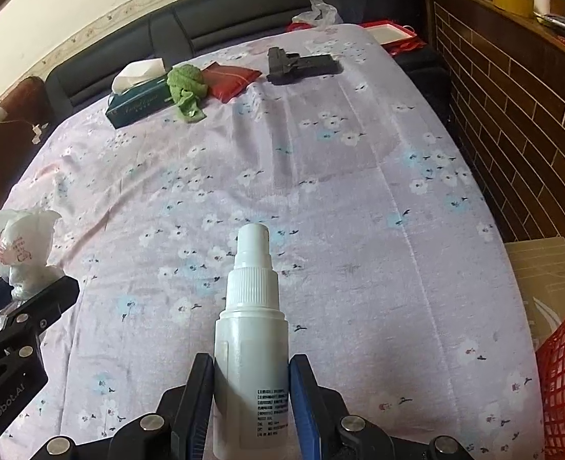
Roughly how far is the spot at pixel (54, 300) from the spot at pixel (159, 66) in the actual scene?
516 millimeters

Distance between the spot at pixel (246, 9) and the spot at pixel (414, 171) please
1381 millimeters

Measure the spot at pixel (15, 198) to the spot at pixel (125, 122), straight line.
343 millimeters

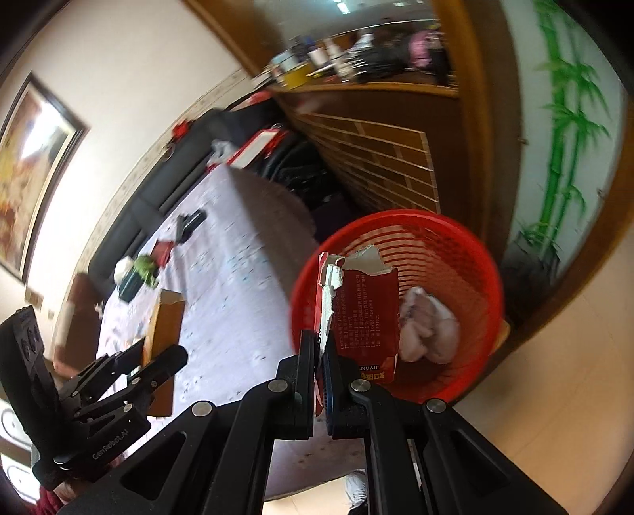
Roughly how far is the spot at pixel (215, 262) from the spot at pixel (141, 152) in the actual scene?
1652 millimeters

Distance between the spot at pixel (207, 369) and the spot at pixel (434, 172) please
590 millimeters

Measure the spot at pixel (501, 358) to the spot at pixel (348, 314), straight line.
430 millimeters

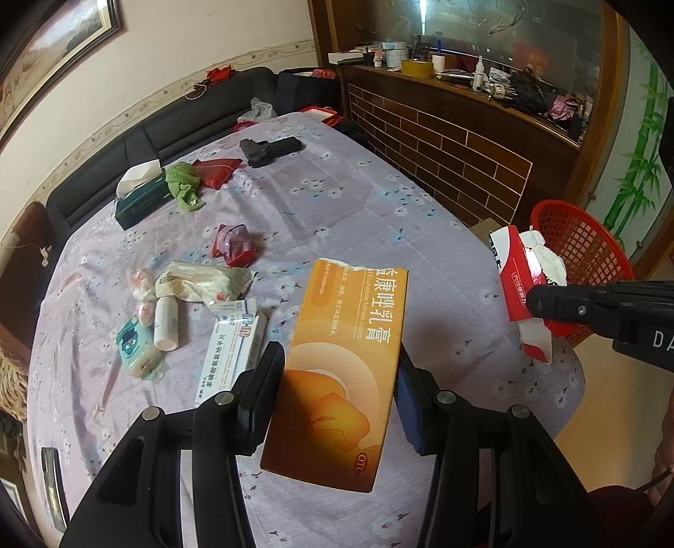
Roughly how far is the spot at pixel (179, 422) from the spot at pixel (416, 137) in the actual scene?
933 millimeters

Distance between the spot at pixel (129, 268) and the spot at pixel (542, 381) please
597 millimeters

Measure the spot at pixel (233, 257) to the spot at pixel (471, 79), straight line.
738 millimeters

